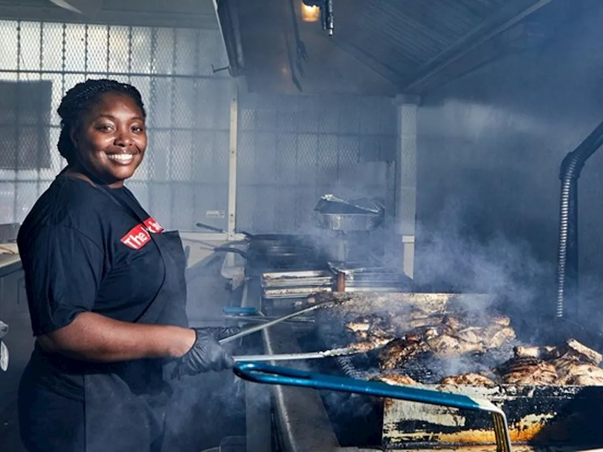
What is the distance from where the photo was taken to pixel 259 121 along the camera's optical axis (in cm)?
841

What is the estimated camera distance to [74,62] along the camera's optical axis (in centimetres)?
835

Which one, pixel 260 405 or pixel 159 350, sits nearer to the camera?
pixel 159 350

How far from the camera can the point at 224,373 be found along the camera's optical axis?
3.68m

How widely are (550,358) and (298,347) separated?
3.30 ft

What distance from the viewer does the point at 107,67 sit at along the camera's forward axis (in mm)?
8386

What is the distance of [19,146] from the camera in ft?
27.1

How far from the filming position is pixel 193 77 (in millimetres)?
8443

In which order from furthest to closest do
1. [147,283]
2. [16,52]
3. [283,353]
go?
[16,52] → [283,353] → [147,283]

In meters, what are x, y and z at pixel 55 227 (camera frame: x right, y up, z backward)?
(-0.74, -0.01, -1.68)

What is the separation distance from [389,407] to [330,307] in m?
1.32

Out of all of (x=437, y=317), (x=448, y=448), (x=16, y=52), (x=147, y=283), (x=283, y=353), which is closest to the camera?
(x=448, y=448)

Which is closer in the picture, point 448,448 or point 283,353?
point 448,448

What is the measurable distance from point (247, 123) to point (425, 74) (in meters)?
4.69

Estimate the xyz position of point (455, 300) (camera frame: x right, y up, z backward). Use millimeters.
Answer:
(840, -406, -3081)

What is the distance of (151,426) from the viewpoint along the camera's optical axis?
204 cm

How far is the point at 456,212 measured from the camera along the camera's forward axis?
4.51 metres

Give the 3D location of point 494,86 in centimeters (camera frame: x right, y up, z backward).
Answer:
(132, 95, -385)

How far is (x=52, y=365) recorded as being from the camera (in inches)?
73.2

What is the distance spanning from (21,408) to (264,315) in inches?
53.0

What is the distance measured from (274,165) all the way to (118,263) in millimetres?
6739

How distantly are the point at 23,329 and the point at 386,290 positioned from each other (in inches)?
150
